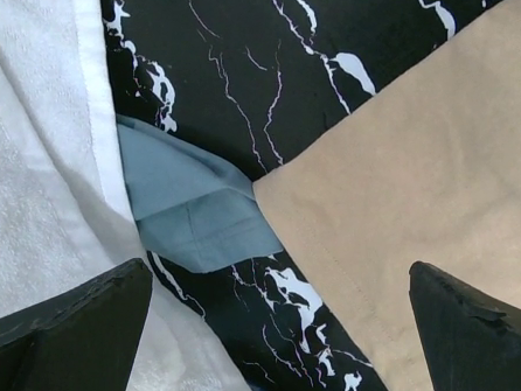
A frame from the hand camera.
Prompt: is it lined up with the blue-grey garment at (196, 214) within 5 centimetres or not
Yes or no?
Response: No.

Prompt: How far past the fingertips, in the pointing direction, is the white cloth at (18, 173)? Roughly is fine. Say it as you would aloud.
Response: Ten centimetres.

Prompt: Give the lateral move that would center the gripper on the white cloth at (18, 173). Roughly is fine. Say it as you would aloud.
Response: Left by fifteen centimetres.

